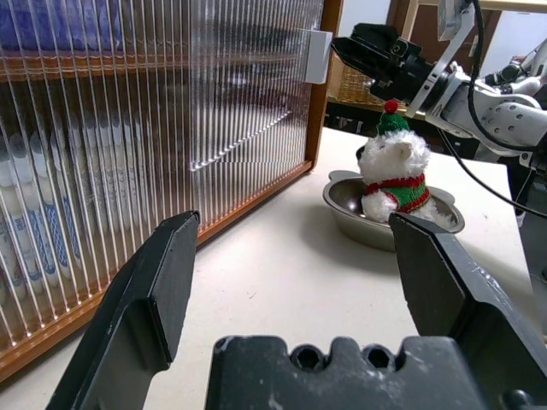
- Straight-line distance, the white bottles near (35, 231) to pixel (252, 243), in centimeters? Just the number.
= 18.0
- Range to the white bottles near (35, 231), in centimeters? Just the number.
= 18.3
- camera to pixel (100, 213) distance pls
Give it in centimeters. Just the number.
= 21.6
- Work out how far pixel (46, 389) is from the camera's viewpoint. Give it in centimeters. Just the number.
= 18.4
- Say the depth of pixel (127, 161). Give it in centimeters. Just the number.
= 22.2
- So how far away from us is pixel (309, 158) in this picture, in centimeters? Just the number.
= 51.4
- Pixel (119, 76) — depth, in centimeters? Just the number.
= 20.2
